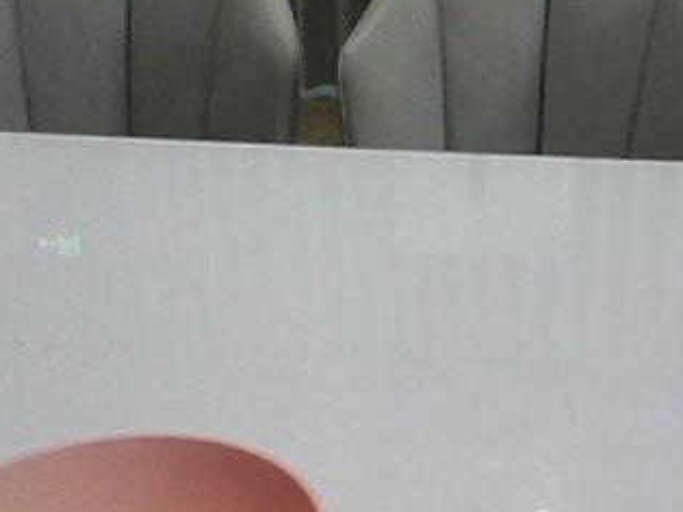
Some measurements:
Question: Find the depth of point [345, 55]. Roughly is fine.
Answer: 1.3 metres

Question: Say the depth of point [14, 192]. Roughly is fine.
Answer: 0.8 metres

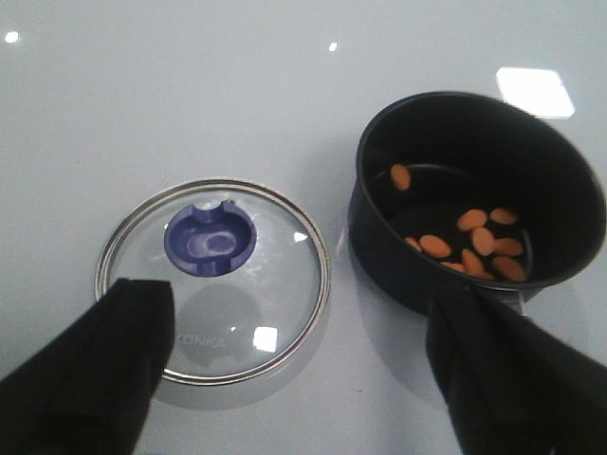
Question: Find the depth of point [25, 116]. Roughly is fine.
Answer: 0.4 metres

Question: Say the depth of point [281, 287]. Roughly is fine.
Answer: 0.4 metres

